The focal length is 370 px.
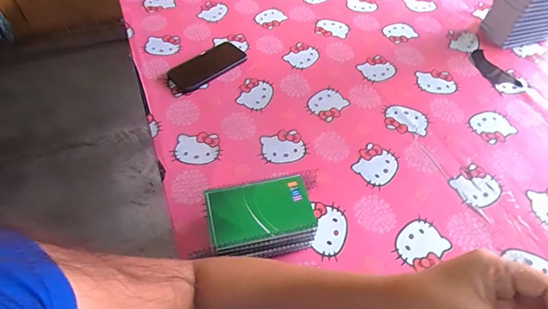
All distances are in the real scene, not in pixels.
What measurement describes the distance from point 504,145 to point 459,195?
0.524ft

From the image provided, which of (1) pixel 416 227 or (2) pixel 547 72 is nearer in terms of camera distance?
(1) pixel 416 227

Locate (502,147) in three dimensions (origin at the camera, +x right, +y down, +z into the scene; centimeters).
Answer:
(41.9, -1.3, 67.9)

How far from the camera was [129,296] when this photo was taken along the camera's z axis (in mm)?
259

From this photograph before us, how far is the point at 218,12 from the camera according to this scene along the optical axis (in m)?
0.94

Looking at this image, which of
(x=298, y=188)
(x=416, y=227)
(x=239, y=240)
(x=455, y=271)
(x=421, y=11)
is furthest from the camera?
(x=421, y=11)

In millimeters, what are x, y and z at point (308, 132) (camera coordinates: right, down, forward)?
(66, -42, 694)

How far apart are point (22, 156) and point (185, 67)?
123.6 cm

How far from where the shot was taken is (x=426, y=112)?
72.7cm

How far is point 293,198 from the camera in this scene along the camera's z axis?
49.6 cm

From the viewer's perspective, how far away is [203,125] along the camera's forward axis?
696 millimetres

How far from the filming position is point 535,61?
834mm

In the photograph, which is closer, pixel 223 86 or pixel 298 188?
pixel 298 188

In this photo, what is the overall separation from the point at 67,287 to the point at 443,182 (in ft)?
1.90

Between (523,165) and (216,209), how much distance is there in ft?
1.79

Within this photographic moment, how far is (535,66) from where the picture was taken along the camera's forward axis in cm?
81.9

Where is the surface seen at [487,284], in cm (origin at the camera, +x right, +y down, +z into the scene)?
(14.7, 8.9, 25.5)

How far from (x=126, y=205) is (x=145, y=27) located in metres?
0.92

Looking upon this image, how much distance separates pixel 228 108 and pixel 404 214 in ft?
1.23

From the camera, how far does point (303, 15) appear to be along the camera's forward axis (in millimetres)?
917

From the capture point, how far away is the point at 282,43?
848 mm

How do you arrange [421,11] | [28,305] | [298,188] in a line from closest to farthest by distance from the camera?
[28,305] < [298,188] < [421,11]

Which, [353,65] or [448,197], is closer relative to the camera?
[448,197]
